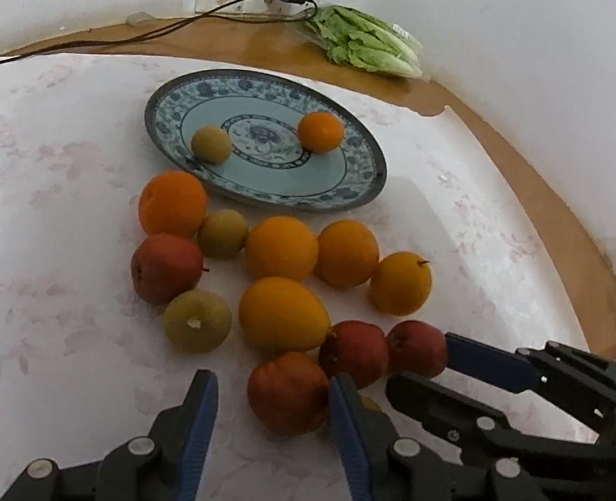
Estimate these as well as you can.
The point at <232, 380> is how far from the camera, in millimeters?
135 millimeters
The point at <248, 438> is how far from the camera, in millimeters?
122 millimeters
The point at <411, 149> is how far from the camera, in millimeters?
329 millimeters
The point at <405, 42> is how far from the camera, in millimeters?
488 millimeters
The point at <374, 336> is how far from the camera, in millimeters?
143 millimeters
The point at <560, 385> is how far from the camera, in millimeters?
126 millimeters
